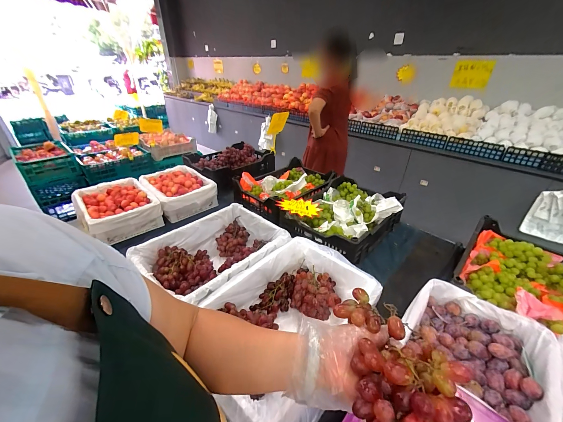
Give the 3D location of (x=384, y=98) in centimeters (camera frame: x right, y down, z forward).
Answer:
(84.3, -91.7, 195.3)

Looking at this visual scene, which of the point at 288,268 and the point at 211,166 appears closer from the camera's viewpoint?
the point at 288,268

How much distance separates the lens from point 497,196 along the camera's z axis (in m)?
1.534

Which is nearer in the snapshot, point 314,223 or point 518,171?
point 314,223

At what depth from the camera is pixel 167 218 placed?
112.9cm

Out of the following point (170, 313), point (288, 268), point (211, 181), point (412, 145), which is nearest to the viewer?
point (170, 313)

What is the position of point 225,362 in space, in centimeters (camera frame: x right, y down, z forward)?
(-6.3, 17.1, 27.0)

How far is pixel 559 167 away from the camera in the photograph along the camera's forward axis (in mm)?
1306

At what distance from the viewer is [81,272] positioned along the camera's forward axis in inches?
6.84

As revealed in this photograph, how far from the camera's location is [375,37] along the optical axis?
1843mm

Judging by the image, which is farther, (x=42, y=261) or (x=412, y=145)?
(x=412, y=145)

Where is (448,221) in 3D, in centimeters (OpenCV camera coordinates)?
(122.8, 7.7, 176.3)

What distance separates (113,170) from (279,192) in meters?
1.954

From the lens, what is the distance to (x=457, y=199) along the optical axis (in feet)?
5.596

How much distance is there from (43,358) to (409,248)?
3.548 ft

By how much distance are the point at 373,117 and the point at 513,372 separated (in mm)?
1789

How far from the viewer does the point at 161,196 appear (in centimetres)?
110.6

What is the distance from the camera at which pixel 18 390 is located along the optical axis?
0.119 metres

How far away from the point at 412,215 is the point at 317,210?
51.46 inches

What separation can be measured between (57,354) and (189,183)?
1179mm

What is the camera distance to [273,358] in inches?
10.55

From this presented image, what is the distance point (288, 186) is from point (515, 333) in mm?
890

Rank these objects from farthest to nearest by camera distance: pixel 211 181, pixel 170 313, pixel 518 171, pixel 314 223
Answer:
pixel 518 171
pixel 211 181
pixel 314 223
pixel 170 313
